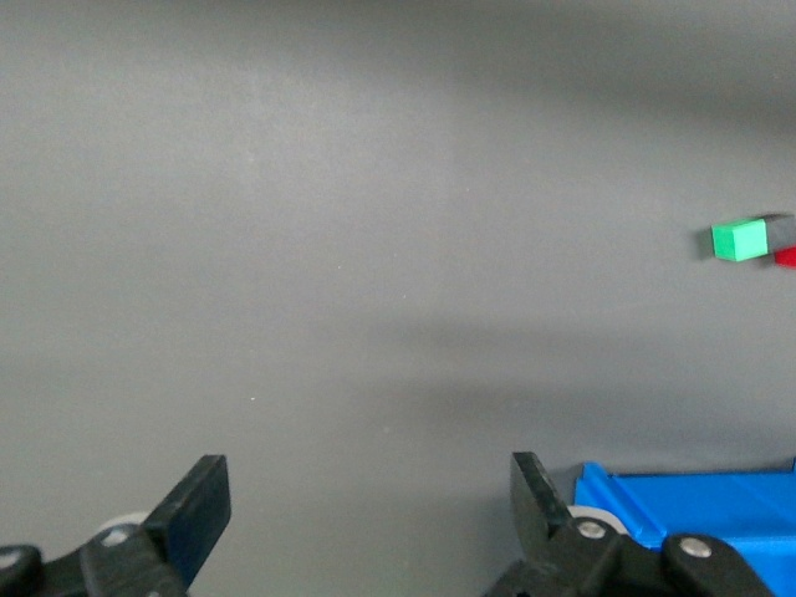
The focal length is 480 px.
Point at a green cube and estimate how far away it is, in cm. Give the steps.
Location: (739, 241)
Edge pixels: (738, 220), (742, 261)
Apparent size = √((742 - 738)² + (261 - 220)²) = 41 px
Real size ≈ 4.5 cm
Distance from the camera = focal length · real size / apparent size = 480 · 4.5 / 41 = 52.7 cm
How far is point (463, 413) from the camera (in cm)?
57.3
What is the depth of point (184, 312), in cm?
53.9
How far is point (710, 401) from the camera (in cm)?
58.3
